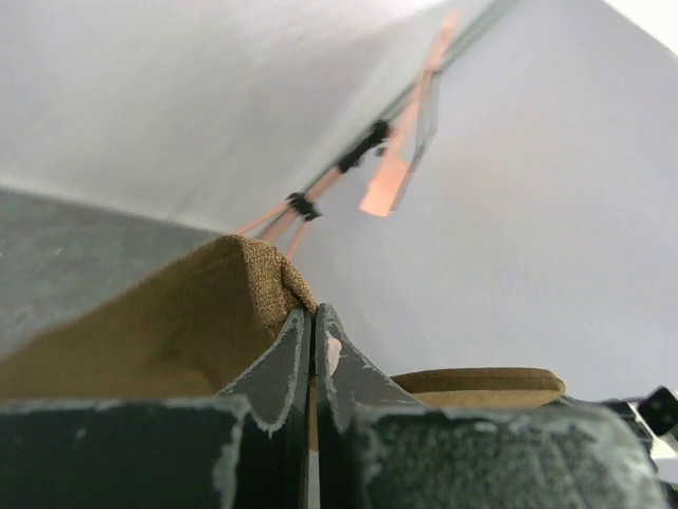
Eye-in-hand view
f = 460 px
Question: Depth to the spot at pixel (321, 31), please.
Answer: 0.858 meters

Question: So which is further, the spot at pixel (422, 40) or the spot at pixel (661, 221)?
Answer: the spot at pixel (422, 40)

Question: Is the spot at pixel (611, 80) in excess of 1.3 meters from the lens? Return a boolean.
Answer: false

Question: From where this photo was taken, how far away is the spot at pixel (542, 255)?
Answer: 0.885 meters

